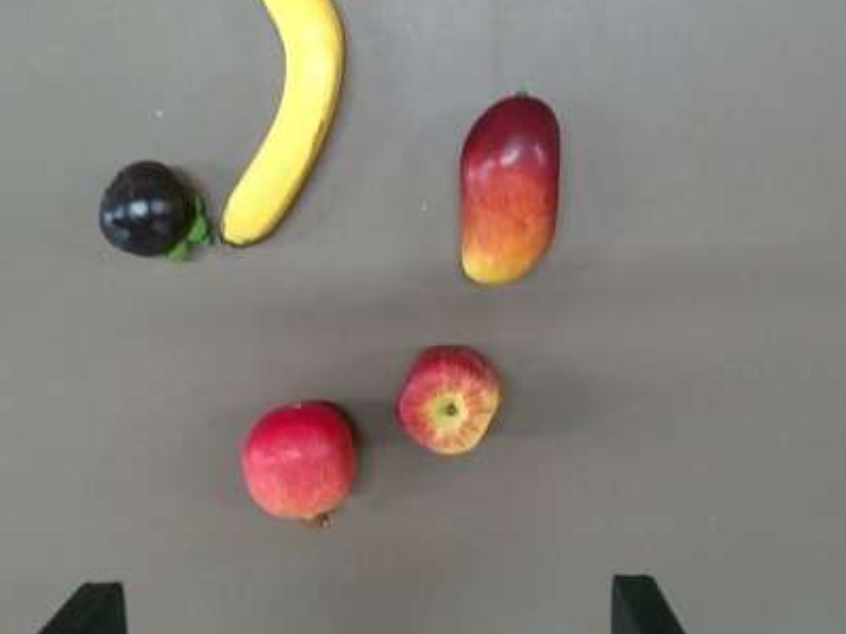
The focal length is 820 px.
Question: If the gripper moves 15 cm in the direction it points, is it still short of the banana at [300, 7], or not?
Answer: yep

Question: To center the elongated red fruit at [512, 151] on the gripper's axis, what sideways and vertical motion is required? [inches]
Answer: right by 2.4 in; up by 4.5 in

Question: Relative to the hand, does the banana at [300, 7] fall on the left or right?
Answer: left

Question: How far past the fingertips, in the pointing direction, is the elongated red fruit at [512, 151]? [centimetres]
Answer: 34.8 cm

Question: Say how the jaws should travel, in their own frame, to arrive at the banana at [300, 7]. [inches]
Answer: left by 2.7 in; up by 8.1 in; forward by 14.4 in

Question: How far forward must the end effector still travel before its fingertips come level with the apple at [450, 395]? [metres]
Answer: 0.367 m

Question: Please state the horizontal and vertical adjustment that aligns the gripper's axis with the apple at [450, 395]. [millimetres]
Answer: right by 25 mm; down by 40 mm

